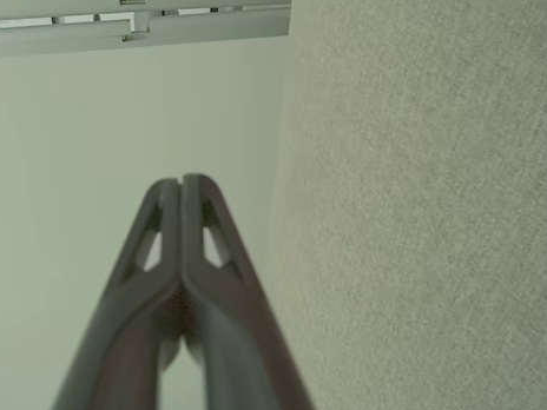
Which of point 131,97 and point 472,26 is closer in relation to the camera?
point 472,26

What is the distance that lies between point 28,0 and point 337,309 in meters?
0.589

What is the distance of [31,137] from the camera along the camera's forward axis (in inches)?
32.28

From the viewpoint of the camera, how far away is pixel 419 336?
0.283 m

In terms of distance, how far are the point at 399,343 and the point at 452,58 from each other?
0.141 metres

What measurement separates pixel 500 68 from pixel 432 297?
106 millimetres

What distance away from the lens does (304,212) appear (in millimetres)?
426

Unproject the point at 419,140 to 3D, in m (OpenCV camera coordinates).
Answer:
(0.060, -0.028, 0.260)

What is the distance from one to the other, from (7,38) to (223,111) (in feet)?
1.086

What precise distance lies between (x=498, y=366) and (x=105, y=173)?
2.470ft

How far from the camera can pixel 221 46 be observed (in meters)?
0.802

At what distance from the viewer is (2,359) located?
111.7 centimetres

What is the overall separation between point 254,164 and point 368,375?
2.084 ft

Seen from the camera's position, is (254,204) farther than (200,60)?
Yes

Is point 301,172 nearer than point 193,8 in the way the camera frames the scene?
Yes

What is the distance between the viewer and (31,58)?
74.3 cm

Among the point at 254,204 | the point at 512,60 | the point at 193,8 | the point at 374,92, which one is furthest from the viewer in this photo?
the point at 254,204

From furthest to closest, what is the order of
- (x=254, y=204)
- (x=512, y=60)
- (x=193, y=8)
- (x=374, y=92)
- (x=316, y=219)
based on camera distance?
(x=254, y=204) → (x=193, y=8) → (x=316, y=219) → (x=374, y=92) → (x=512, y=60)

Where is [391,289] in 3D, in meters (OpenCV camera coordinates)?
(0.055, 0.040, 0.301)

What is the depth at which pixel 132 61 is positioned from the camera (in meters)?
0.786

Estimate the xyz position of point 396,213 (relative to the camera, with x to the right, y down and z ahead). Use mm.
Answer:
(56, 3, 289)

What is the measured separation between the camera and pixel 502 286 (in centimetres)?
22.3

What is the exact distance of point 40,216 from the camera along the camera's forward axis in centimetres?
91.6
